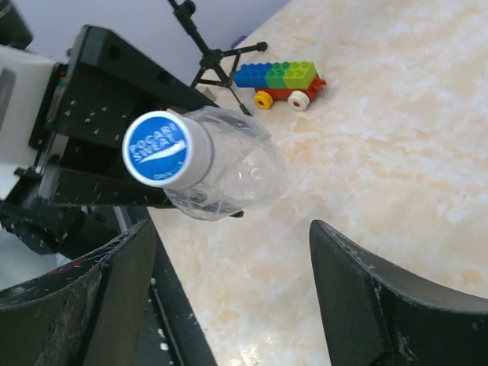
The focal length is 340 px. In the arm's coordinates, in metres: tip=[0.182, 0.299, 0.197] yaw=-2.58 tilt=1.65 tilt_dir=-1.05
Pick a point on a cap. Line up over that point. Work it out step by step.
Cap: at (166, 144)
Going straight down, the gripper lands at: (233, 226)
Offset right in the picture ≈ -0.004 m
Offset up in the picture ≈ 0.008 m
Picture right, in the arm's axes = (cos(yaw), sin(yaw)) = (cos(-2.58), sin(-2.58)) = (-0.846, -0.533)
Picture up, in the arm's axes = (-sin(yaw), cos(yaw)) = (0.533, -0.846)
Move = offset right · picture right + offset up · picture up = -0.004 · (-0.846, -0.533) + 0.008 · (0.533, -0.846) = (0.008, -0.005) m
Goal = tip + move = (0.182, 0.299) + (0.008, -0.005) = (0.190, 0.294) m
Length of the move = √(0.008² + (-0.005)²) = 0.009 m
Lined up already (within 0.02 m)? 0.009 < 0.02, so yes
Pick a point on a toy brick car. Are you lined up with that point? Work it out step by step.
Toy brick car: at (284, 81)
Going straight down, the gripper lands at: (233, 226)
Offset right in the picture ≈ 0.011 m
Offset up in the picture ≈ 0.329 m
Picture right, in the arm's axes = (cos(yaw), sin(yaw)) = (cos(-2.58), sin(-2.58)) = (-0.846, -0.533)
Picture up, in the arm's axes = (-sin(yaw), cos(yaw)) = (0.533, -0.846)
Move = offset right · picture right + offset up · picture up = 0.011 · (-0.846, -0.533) + 0.329 · (0.533, -0.846) = (0.166, -0.284) m
Goal = tip + move = (0.182, 0.299) + (0.166, -0.284) = (0.348, 0.015) m
Length of the move = √(0.166² + (-0.284)²) = 0.329 m
Lined up (within 0.02 m)? 0.329 ≥ 0.02, so no
